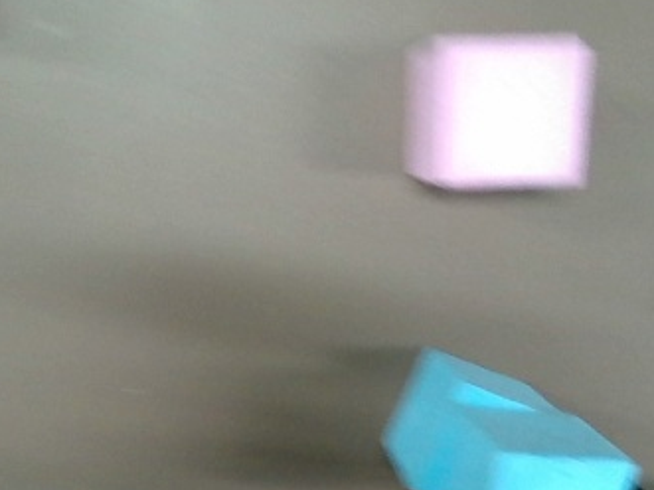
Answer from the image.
Quick one: depth of the surface at (435, 362) in inches? Leave out the unit.
15.8
Depth estimate for the surface at (251, 153), please. Answer in inches. Leave out the unit.
15.2
If you measured straight from the surface at (514, 425) to the surface at (105, 111) with a ruler, what would you get in inches? Leave out the unit.
9.5
Estimate the camera's range to the surface at (542, 117). Answer in inches. Leave out the unit.
13.2
Depth estimate for the surface at (536, 305), please. Answer in inches. Leave out the unit.
16.4
what depth is the surface at (105, 111) at
Answer in inches. Leave out the unit.
14.7
